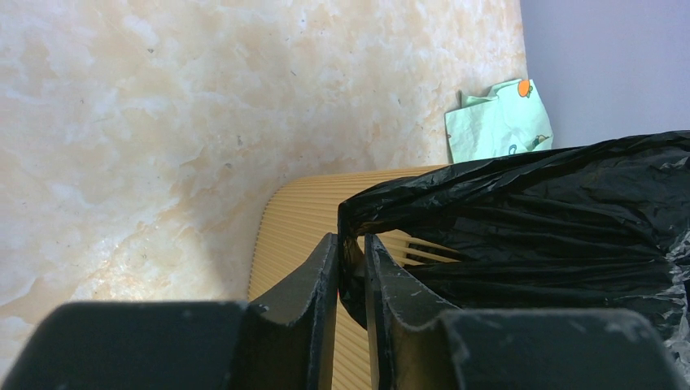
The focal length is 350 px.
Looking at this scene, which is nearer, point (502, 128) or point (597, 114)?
point (502, 128)

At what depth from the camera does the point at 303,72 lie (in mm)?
366

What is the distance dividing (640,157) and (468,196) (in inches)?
2.71

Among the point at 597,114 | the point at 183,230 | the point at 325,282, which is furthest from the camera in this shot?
the point at 597,114

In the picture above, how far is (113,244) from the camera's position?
269 mm

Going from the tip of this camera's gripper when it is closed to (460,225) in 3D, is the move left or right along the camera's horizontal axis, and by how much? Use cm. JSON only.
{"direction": "right", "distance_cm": 5.0}

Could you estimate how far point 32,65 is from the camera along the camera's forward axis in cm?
23.3

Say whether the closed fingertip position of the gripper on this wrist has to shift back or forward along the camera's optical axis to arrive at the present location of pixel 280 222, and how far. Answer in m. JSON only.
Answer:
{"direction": "forward", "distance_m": 0.168}

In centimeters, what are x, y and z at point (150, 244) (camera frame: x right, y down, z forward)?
(-16.4, 4.1, 28.6)

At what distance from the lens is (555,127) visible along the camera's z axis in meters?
0.746

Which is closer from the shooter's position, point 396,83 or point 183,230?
point 183,230

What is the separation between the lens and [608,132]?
0.680 m

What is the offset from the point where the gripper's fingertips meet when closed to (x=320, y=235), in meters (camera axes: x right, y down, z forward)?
(-0.023, 0.011, 0.114)

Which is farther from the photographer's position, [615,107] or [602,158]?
[615,107]

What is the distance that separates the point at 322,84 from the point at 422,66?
174 mm

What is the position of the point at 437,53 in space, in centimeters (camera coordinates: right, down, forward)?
(12.4, -20.4, 50.2)

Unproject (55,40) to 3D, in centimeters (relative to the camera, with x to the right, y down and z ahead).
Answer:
(-20.4, -10.7, 24.0)

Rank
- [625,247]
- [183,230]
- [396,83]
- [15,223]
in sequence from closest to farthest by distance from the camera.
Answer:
[625,247], [15,223], [183,230], [396,83]

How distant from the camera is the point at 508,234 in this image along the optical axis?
152 mm

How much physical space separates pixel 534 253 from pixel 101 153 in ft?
0.960

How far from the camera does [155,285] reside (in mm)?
290

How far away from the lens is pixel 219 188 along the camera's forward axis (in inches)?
12.53

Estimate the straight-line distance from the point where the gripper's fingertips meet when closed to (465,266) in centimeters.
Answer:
5.1

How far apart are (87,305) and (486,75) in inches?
25.46

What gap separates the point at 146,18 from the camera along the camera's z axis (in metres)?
0.273

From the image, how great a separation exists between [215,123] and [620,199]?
0.966 feet

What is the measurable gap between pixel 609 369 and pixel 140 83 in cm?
32.4
